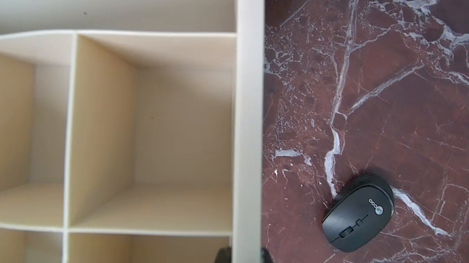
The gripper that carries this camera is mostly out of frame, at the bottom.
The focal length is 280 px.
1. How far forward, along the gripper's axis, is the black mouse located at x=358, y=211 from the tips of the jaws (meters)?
Estimated 0.185 m.
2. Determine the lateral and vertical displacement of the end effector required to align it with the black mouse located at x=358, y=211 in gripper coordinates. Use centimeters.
It's 14.0 cm to the right and 17.1 cm down.
